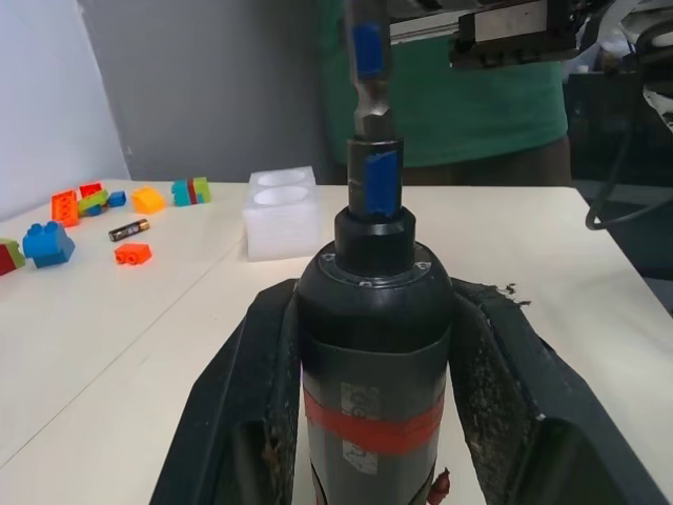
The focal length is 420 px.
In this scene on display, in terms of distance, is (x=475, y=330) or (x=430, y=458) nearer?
(x=475, y=330)

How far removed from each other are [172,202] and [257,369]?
642 millimetres

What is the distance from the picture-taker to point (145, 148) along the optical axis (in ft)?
2.93

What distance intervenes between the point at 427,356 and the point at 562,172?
2.297 feet

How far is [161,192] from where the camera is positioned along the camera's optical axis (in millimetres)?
721

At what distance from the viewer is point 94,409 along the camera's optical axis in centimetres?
27.0

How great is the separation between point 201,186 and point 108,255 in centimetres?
18.3

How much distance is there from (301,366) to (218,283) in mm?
333

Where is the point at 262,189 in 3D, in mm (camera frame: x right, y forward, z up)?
(-86, 476, 74)

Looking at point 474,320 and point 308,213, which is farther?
point 308,213

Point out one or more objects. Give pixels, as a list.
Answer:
- red band [371,425]

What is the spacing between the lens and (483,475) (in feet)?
0.25

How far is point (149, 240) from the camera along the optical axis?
52.3 cm

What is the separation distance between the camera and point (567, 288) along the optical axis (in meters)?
0.35

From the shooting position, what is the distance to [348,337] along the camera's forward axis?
3.07 inches

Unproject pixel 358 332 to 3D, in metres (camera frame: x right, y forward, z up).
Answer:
(0.004, 0.077, -0.014)

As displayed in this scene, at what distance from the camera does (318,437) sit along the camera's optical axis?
99 mm

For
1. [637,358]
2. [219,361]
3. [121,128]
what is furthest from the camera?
[121,128]
